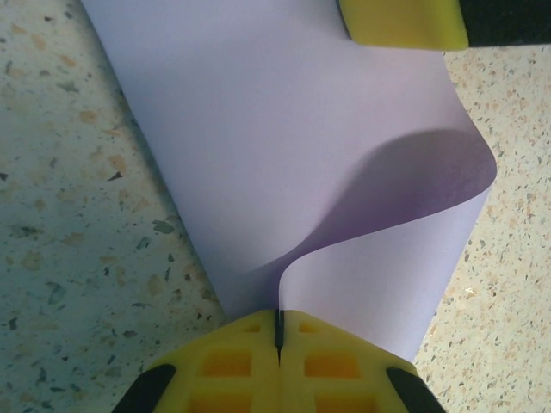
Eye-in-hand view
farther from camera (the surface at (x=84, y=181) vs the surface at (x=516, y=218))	the surface at (x=516, y=218)
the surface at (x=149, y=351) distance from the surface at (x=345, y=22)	103 mm
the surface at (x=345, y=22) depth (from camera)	93 mm
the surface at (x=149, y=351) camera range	85 mm
